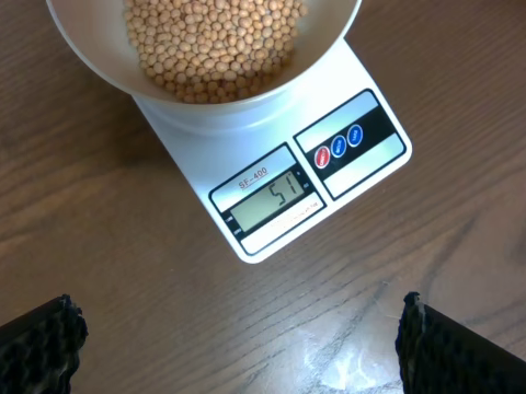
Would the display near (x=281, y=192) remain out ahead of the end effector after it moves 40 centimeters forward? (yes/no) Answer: no
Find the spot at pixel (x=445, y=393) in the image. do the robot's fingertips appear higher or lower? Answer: higher
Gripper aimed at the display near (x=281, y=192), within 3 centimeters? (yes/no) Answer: no
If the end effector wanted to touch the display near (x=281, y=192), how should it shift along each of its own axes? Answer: right: 2.7 centimeters, then down: 3.6 centimeters, then forward: 15.9 centimeters
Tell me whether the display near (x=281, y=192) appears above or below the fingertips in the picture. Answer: above
